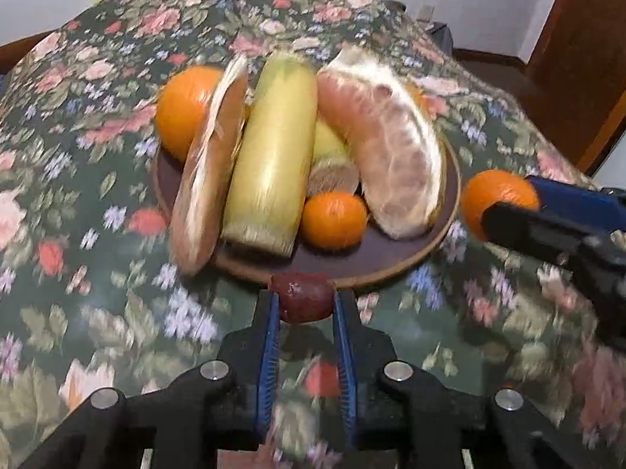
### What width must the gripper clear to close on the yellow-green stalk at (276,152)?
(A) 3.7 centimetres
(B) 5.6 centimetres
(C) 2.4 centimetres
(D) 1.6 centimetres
A

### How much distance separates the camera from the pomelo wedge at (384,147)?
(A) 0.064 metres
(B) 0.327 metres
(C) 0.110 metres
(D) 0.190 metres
D

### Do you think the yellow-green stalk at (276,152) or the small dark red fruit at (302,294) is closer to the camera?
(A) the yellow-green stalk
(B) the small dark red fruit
B

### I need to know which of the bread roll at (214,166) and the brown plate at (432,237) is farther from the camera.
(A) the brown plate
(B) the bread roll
A

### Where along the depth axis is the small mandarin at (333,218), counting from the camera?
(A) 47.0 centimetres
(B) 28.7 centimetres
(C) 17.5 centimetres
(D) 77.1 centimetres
C

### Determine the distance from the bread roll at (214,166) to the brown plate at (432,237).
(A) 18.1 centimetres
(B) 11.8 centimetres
B

